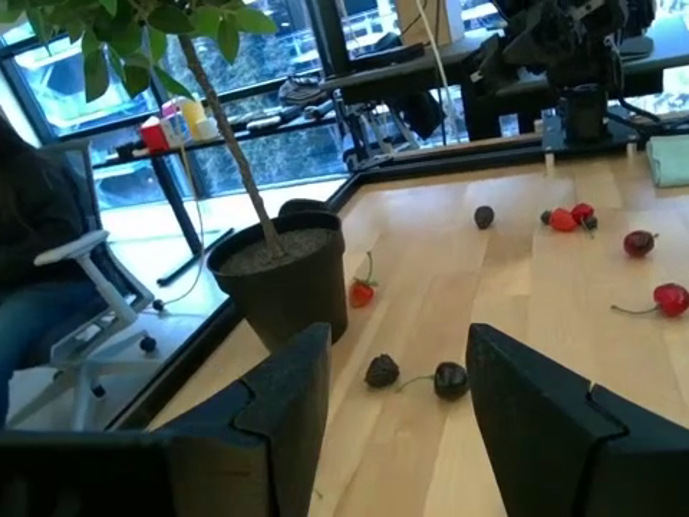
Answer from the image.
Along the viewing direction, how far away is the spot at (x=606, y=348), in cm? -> 32.0 centimeters
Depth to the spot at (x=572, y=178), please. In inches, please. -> 23.7 inches
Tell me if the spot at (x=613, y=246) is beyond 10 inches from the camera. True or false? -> True
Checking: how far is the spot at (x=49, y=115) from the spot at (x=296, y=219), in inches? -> 156.2 inches
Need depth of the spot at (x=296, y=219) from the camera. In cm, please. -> 44.8 centimeters
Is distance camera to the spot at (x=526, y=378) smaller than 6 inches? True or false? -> True
